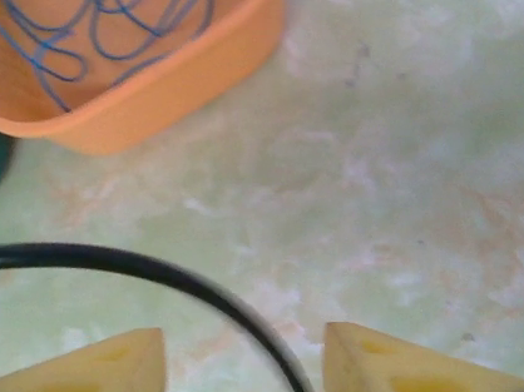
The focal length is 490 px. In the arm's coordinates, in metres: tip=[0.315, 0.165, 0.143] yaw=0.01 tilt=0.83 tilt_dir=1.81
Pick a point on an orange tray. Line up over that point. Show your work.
Orange tray: pixel (251, 8)
Where the gripper would land: (318, 345)
Gap right in the image ≈ -0.009 m
Gap up in the image ≈ 0.126 m
Image right, in the arm's axes = (cos(yaw), sin(yaw)) = (cos(0.01), sin(0.01)) = (1.000, 0.010)
Image up, in the arm's axes = (-sin(yaw), cos(yaw)) = (-0.010, 1.000)
Move = gap right × image right + gap up × image up = -0.009 × (1.000, 0.010) + 0.126 × (-0.010, 1.000) = (-0.010, 0.126) m
New position = tip + move = (0.315, 0.165) + (-0.010, 0.126) = (0.305, 0.291) m
Distance to move = √((-0.010)² + 0.126²) = 0.126 m
Lined up already (within 0.02 m)? 0.126 ≥ 0.02, so no
